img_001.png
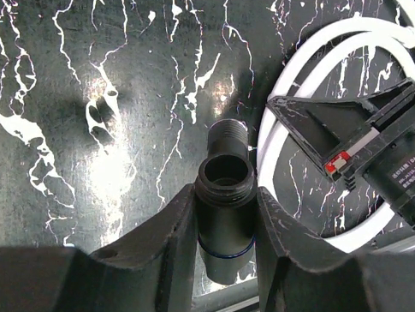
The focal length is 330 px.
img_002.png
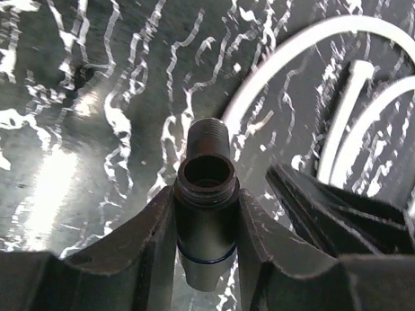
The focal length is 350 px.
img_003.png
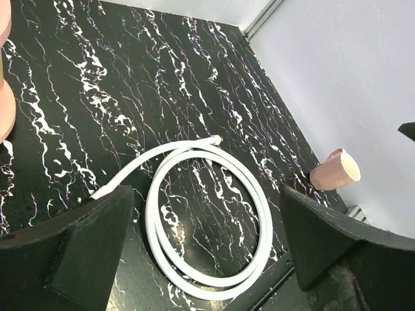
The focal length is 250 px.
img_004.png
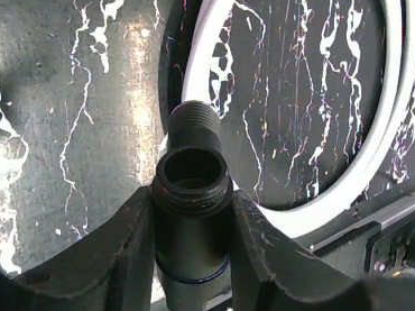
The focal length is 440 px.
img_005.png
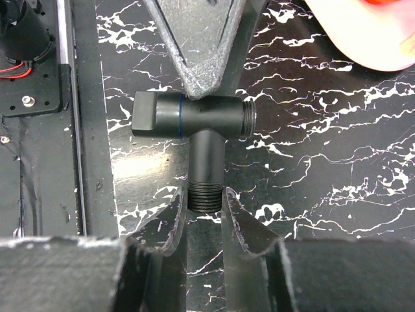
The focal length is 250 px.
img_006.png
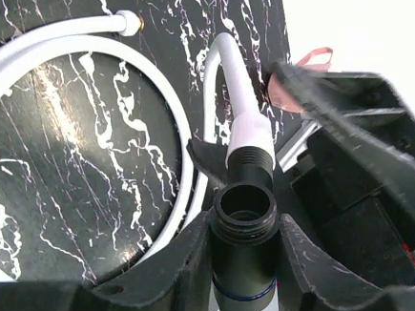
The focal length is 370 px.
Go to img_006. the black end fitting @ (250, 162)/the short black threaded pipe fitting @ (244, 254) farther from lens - the black end fitting
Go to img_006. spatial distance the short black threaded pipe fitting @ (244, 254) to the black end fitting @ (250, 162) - 4.5 cm
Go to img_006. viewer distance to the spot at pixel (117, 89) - 40.7 cm
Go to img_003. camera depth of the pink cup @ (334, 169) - 66.6 cm
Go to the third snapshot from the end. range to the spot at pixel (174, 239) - 12.8 cm
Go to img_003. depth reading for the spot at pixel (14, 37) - 43.1 cm
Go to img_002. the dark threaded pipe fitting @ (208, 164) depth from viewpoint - 13.0 cm
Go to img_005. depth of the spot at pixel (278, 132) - 35.1 cm
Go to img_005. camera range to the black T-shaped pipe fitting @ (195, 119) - 12.7 cm
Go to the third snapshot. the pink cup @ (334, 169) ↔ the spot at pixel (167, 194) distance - 45.7 cm
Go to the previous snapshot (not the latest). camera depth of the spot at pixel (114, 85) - 34.5 cm
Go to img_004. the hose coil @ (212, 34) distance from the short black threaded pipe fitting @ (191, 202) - 18.7 cm
